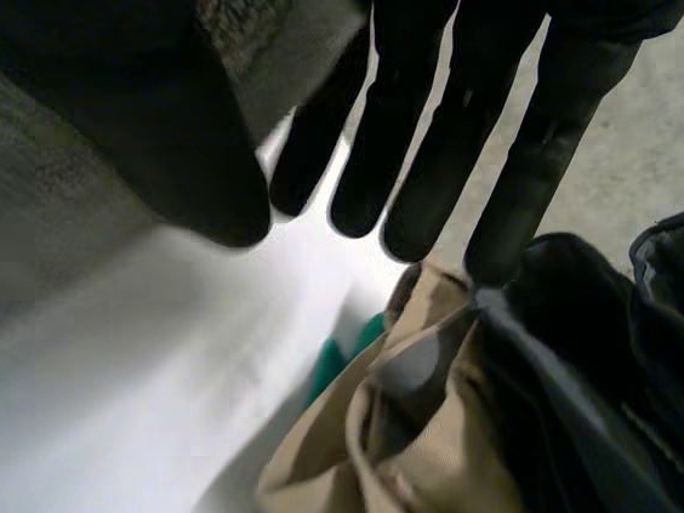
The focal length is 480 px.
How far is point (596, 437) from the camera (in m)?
0.121
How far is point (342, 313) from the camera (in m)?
0.342
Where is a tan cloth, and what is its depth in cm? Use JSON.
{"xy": [387, 478], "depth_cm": 13.0}
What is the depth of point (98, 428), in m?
0.153
